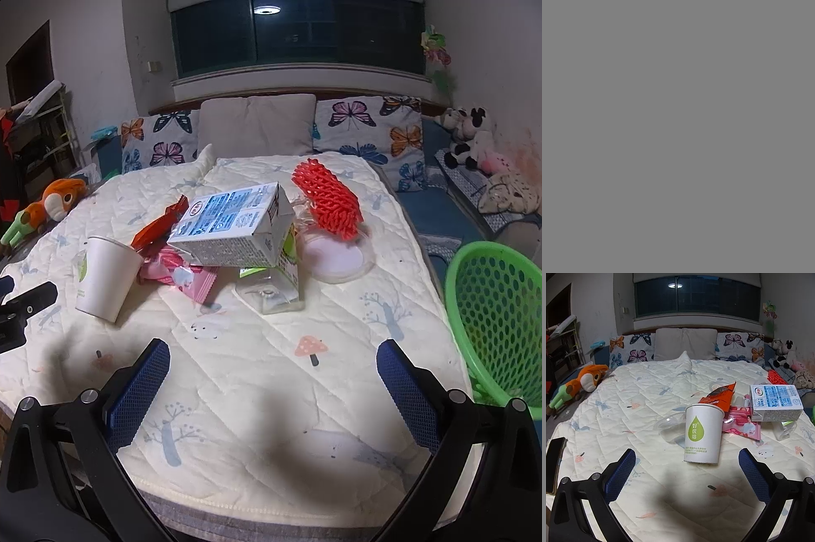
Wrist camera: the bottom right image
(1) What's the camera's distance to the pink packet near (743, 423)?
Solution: 218 mm
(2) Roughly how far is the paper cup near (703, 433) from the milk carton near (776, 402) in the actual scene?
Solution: 146 mm
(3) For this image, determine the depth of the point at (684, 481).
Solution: 174 mm
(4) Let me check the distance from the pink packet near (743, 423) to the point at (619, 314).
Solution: 1785 mm
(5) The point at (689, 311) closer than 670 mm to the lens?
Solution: no
